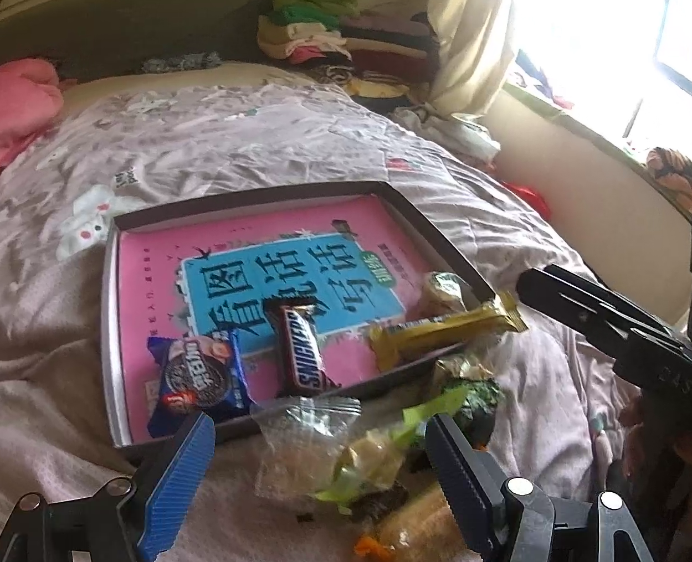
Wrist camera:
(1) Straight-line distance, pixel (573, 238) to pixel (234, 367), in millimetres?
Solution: 1744mm
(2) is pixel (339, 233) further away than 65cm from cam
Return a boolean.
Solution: False
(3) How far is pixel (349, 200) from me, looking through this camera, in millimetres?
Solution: 389mm
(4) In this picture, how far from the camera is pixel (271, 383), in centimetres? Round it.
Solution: 21cm
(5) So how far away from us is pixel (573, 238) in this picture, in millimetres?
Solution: 1423mm
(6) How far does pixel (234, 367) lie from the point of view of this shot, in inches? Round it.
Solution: 7in
